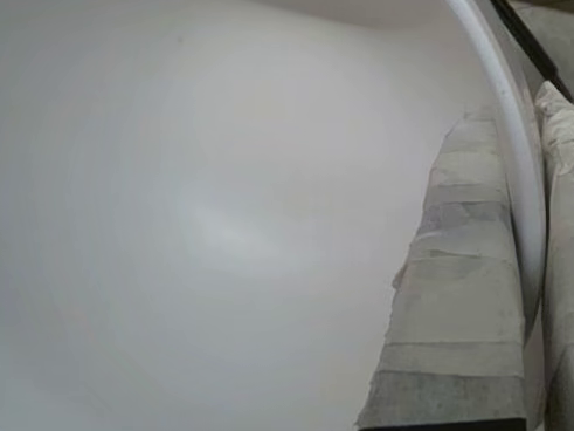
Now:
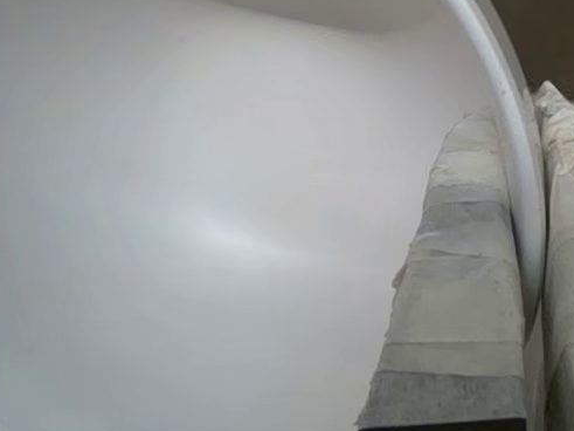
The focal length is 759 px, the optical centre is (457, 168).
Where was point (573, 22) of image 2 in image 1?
out of view
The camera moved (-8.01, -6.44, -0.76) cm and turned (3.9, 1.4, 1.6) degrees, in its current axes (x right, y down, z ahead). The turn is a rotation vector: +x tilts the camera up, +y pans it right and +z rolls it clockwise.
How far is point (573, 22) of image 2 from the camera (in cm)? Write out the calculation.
Match in image 1: out of view, so can't triangulate
Depth ≈ 115.2 cm
